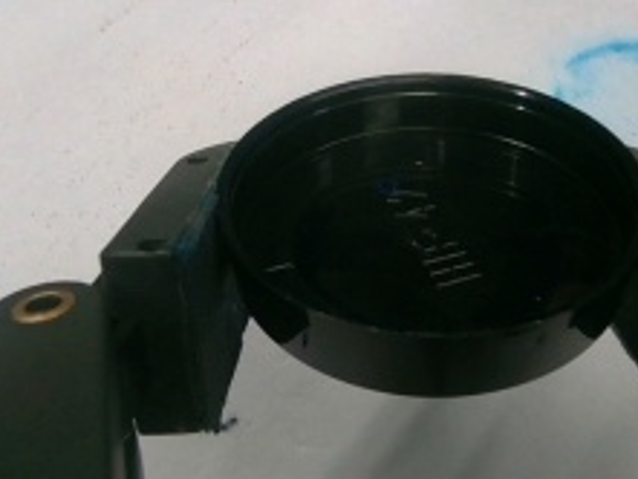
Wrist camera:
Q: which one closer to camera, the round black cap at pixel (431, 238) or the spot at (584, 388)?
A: Comparing the round black cap at pixel (431, 238) with the spot at (584, 388), the nearer to the camera is the round black cap at pixel (431, 238).
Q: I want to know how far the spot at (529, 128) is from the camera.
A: The depth of the spot at (529, 128) is 10.4 cm.
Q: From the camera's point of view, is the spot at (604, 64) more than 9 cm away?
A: Yes.
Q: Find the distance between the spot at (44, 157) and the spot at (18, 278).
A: The Euclidean distance from the spot at (44, 157) to the spot at (18, 278) measures 3.9 cm.
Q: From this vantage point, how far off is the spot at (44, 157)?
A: The spot at (44, 157) has a depth from the camera of 19.0 cm.
